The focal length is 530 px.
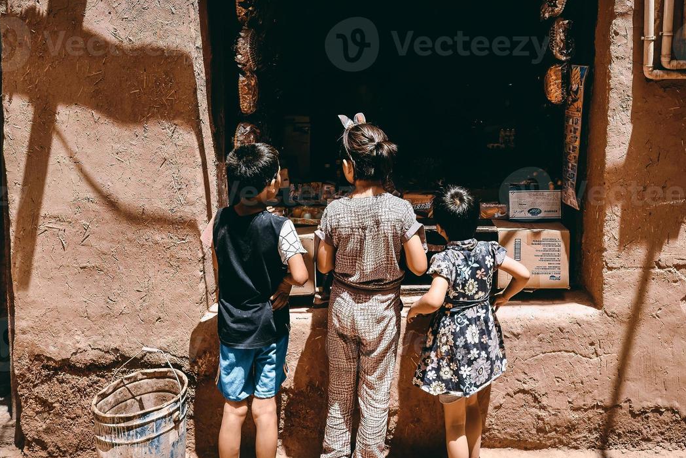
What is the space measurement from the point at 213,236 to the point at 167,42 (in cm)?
112

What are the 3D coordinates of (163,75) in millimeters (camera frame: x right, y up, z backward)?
(-965, 835, -2969)

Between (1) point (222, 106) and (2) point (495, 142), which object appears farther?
(2) point (495, 142)

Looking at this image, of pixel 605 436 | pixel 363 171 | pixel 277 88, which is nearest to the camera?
pixel 363 171

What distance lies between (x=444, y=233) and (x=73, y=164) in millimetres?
2080

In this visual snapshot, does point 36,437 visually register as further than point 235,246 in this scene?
Yes

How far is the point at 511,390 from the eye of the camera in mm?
3032

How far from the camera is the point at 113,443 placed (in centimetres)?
274

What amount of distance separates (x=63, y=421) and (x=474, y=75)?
12.8ft

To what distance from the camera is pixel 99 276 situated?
3158 millimetres

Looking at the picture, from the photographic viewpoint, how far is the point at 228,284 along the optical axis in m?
2.63

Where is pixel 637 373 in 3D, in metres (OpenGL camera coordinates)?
(1.72, -0.84, -2.95)

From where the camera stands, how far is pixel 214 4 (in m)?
3.11

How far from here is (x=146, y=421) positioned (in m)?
2.75

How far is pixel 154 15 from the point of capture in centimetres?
292

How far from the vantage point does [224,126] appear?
3207 millimetres

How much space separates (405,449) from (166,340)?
1533mm

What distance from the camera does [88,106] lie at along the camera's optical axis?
3.03 metres

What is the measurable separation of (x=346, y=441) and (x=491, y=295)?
3.62 feet

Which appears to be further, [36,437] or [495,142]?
[495,142]

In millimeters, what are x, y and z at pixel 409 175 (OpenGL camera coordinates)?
(543, 435, -4226)

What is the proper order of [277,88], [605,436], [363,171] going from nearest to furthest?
[363,171] → [605,436] → [277,88]

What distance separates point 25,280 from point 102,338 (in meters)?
0.54
